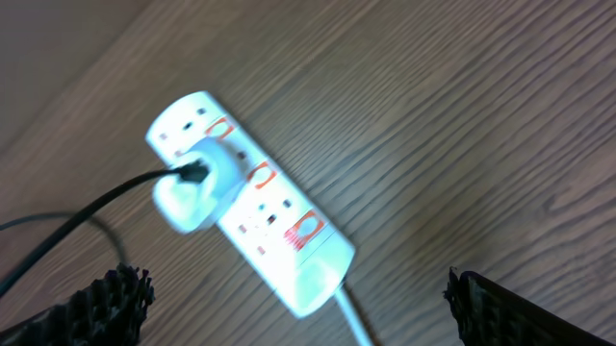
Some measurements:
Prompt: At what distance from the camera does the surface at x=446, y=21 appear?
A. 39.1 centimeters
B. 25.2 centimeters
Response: B

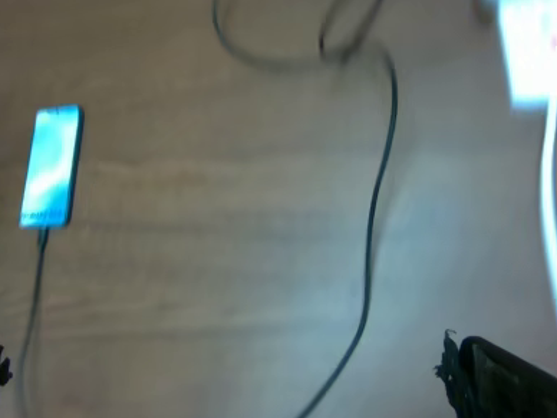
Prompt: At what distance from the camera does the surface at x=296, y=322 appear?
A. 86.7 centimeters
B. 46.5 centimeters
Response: B

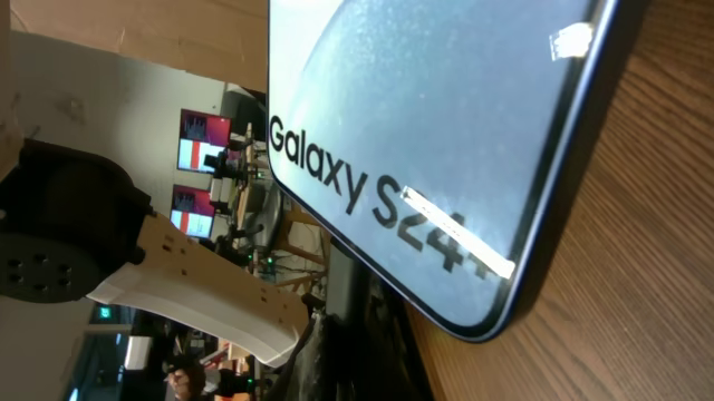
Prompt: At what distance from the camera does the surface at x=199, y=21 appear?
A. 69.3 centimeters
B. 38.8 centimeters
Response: A

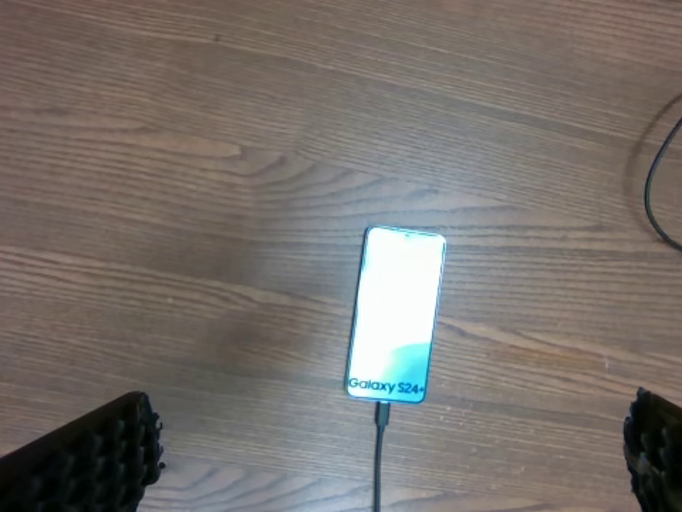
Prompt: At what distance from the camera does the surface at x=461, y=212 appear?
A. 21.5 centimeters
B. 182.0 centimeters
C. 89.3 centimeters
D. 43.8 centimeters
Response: D

